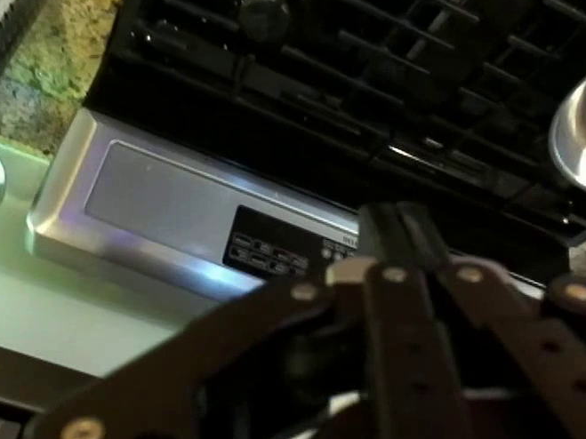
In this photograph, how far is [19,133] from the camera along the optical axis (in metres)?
0.93

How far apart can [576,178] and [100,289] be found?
1.993 ft

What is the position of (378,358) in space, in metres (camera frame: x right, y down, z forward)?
(0.012, 0.020, 0.096)

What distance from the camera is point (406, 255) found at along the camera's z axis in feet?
0.46

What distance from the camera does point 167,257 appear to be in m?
0.75

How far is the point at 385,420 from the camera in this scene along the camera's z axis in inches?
3.20

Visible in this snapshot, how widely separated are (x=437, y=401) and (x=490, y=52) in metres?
0.72

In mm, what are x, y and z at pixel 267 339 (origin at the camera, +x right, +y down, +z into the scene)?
(-4, 20, 108)

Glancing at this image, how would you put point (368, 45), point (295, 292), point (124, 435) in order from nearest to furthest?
1. point (124, 435)
2. point (295, 292)
3. point (368, 45)

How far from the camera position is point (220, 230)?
789 mm

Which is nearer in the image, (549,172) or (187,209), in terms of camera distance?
(187,209)

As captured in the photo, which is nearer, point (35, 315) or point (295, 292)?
point (295, 292)

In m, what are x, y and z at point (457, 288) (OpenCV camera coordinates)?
(0.031, 0.013, 0.126)

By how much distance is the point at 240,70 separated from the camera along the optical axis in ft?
2.71

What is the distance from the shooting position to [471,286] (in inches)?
4.97

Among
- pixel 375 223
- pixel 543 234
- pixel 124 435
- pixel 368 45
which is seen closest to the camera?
pixel 124 435

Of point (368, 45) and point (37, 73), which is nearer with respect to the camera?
point (368, 45)

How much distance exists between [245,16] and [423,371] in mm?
706

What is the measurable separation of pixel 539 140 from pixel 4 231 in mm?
693

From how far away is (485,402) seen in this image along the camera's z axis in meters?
0.10

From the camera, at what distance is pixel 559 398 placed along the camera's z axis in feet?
0.29

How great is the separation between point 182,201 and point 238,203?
70 mm

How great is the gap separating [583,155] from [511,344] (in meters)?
0.78
